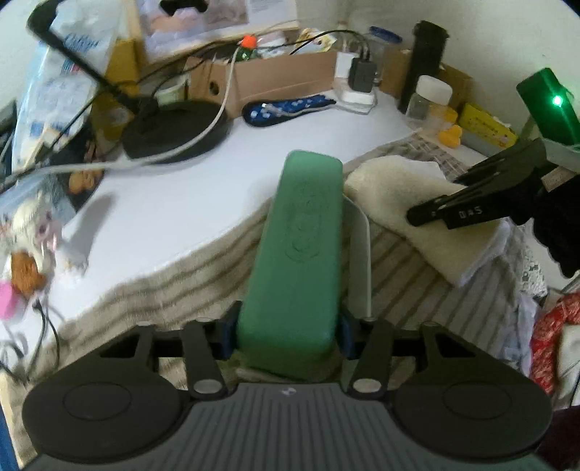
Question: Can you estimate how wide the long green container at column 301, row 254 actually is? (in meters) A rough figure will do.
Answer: 0.05

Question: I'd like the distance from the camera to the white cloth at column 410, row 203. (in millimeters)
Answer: 238

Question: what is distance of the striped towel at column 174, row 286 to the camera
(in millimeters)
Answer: 209

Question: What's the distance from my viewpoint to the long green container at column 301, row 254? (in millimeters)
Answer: 141

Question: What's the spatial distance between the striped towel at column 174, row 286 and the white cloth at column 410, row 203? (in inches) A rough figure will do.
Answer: 9

